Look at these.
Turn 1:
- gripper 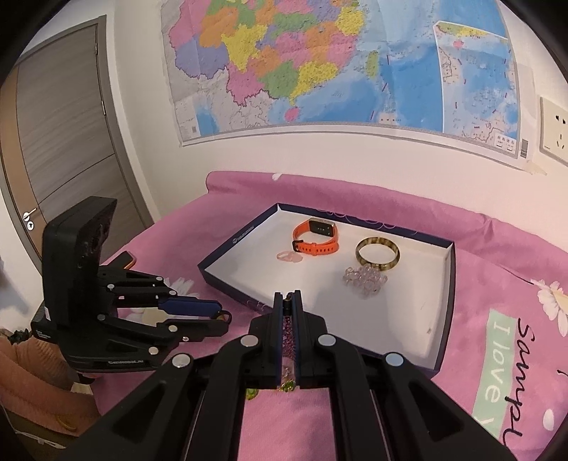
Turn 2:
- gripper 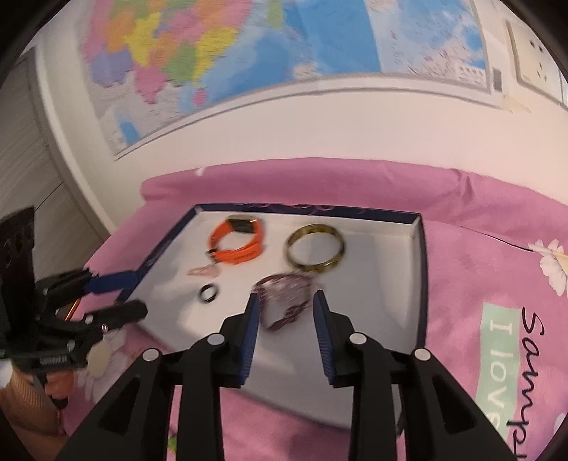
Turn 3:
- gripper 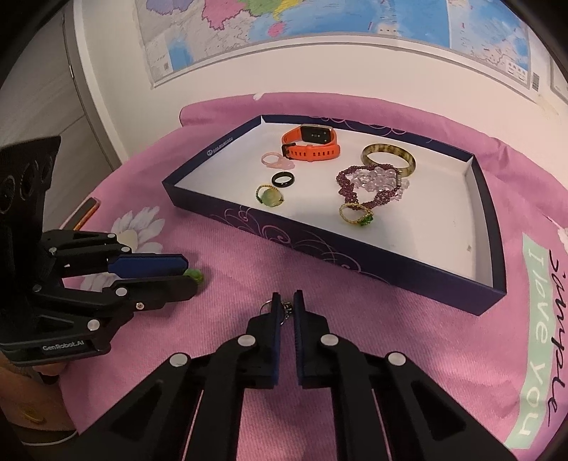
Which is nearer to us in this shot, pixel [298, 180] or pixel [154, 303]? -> pixel [154, 303]
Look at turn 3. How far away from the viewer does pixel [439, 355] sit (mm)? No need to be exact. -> 91 mm
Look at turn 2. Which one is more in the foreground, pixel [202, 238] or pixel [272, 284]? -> pixel [272, 284]
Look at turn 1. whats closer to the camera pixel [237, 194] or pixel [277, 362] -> pixel [277, 362]
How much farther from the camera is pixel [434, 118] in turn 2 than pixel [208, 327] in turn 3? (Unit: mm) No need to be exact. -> 48 mm
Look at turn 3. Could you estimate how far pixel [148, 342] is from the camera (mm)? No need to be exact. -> 121 mm
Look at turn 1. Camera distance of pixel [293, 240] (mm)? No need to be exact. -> 305 mm
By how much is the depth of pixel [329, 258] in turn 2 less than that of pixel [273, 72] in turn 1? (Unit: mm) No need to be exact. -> 123 mm
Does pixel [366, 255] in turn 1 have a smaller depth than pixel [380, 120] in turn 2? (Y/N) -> N
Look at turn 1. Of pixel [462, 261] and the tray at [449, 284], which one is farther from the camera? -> pixel [462, 261]
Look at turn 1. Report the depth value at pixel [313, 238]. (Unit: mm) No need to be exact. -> 332 mm
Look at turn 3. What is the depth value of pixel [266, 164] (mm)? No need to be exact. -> 232 mm
